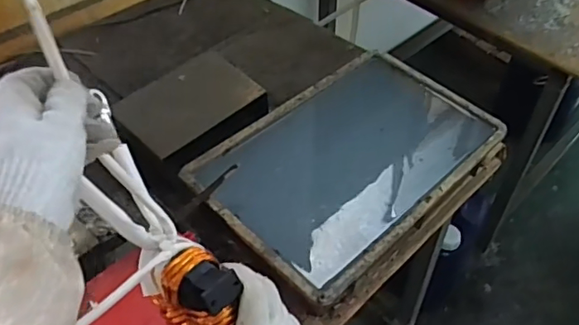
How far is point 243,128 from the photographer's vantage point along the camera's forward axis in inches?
33.04

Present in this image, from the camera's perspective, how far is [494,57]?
7.201ft

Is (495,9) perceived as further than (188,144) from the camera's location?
Yes

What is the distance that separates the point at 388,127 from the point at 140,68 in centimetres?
52.0

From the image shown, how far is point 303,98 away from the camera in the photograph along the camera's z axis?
88.7cm

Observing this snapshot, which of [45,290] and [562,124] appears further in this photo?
[562,124]

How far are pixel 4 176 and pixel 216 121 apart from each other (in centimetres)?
49.3

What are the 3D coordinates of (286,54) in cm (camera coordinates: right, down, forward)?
(-0.5, -21.4, 107.4)

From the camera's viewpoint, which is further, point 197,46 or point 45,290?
point 197,46

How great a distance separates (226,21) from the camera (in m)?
1.169

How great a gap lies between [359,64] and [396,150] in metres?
0.216

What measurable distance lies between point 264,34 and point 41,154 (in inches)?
32.66

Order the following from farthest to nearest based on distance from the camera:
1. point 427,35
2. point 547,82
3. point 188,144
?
point 427,35 > point 547,82 > point 188,144

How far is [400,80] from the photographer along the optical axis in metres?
0.917

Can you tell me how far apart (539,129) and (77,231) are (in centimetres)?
102.4

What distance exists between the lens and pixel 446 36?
236.2cm

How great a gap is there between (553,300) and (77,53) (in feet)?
4.620

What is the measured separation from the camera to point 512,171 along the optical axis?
1.368 m

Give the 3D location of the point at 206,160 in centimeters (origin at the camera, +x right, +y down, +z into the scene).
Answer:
(-11.8, -0.2, 78.9)

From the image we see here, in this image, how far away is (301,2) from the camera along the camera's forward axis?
5.280ft

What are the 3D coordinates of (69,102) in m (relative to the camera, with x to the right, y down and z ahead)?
(-0.153, -0.042, 0.395)

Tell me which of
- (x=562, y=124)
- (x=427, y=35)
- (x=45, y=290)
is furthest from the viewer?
(x=427, y=35)

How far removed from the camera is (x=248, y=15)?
1168mm
